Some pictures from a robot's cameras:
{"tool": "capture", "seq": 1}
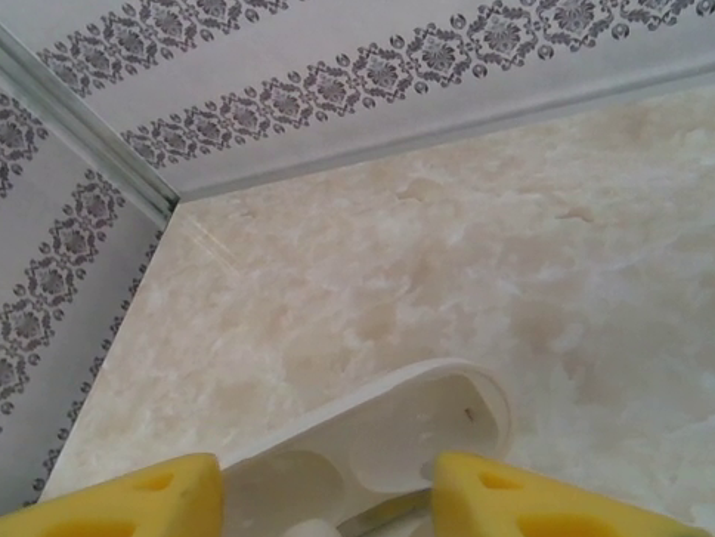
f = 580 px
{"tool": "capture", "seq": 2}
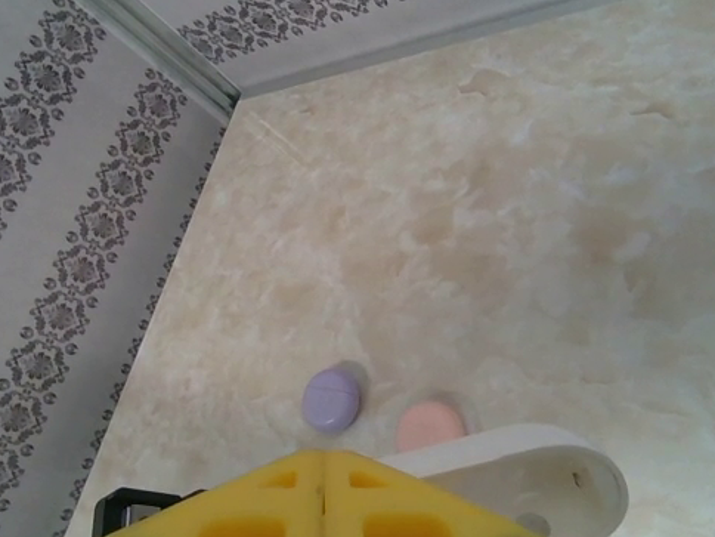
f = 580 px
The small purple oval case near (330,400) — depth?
It's 44.9 cm away.
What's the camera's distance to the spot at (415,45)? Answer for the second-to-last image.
Somewhere near 54.0 cm.
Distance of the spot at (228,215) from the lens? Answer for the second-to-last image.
Its depth is about 69.9 cm.
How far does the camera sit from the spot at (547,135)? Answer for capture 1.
Close to 52.0 cm.
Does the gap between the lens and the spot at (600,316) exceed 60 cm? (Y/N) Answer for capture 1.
N
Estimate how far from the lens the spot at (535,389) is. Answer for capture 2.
Looks like 38.0 cm.
